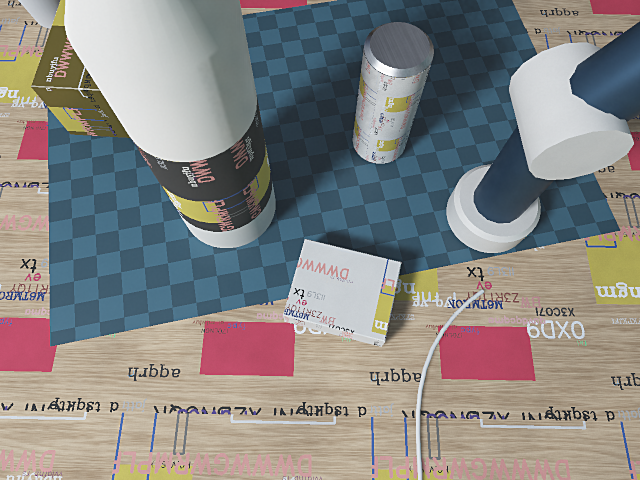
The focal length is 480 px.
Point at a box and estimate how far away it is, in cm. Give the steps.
Position in the image: (343, 292)
Edge pixels: (293, 280), (392, 304)
Size in the image = √((392 − 293)² + (304 − 280)²) = 102 px
Real size ≈ 8.5 cm
Distance = focal length × real size ÷ size in the image = 480 × 8.5 ÷ 102 = 40.0 cm
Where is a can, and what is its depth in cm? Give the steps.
Position in the image: (390, 89)
Edge pixels: (359, 83), (418, 102)
Size in the image = √((418 − 359)² + (102 − 83)²) = 62 px
Real size ≈ 5.0 cm
Distance = focal length × real size ÷ size in the image = 480 × 5.0 ÷ 62 = 38.7 cm
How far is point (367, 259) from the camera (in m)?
0.415
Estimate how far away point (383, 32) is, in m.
0.368
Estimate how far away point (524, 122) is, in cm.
30.7
